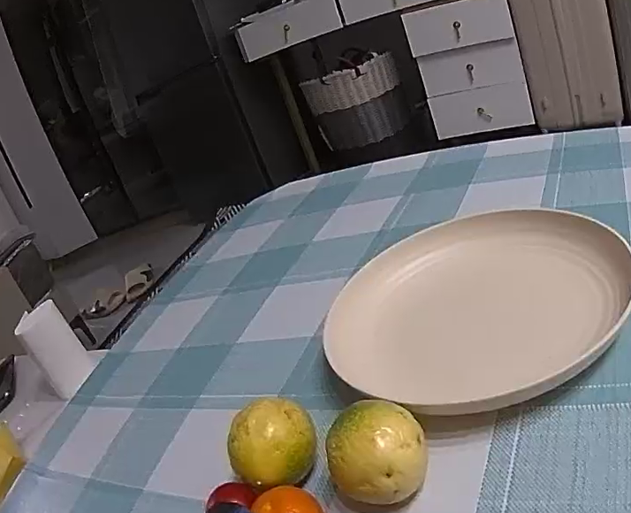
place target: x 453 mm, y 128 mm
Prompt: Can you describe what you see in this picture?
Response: I see a table with a checked cloth, holding an empty plate and some fruit-like items, with drawers, a basket and a pair of sandals in the room behind it.

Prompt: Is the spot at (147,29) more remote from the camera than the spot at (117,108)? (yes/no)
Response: No.

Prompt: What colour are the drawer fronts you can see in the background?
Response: White.

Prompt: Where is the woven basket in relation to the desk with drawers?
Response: The woven basket is under the desk, to the left of the stack of drawers.

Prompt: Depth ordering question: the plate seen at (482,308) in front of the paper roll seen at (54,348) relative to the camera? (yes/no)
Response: Yes.

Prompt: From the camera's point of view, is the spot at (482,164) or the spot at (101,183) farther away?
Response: The spot at (101,183).

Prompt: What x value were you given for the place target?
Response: The x value for the place target is 453 mm.

